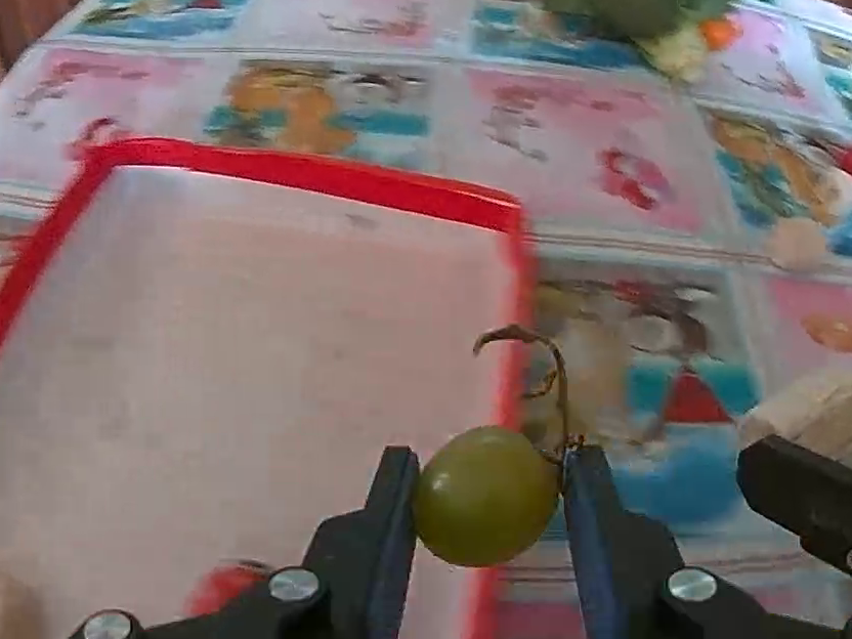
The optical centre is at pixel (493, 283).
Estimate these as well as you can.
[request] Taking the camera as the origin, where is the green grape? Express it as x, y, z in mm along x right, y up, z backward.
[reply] -1, -34, -104
